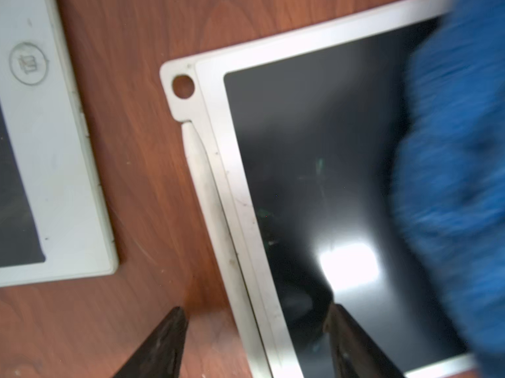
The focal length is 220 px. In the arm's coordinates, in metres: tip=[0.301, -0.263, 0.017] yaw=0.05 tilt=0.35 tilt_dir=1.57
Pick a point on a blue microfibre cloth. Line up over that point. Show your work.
Blue microfibre cloth: pixel (485, 198)
Where the gripper would land: (258, 308)
Offset right in the image ≈ 0.069 m
Offset up in the image ≈ 0.051 m
Image right, in the arm's axes = (cos(yaw), sin(yaw)) = (cos(0.05), sin(0.05)) = (0.999, 0.050)
Image up, in the arm's axes = (-sin(yaw), cos(yaw)) = (-0.050, 0.999)
Move = offset right × image right + offset up × image up = 0.069 × (0.999, 0.050) + 0.051 × (-0.050, 0.999) = (0.066, 0.054) m
Goal = tip + move = (0.301, -0.263) + (0.066, 0.054) = (0.367, -0.209) m
Length of the move = √(0.066² + 0.054²) = 0.085 m
Lined up to begin with (within 0.02 m)? 0.085 ≥ 0.02, so no
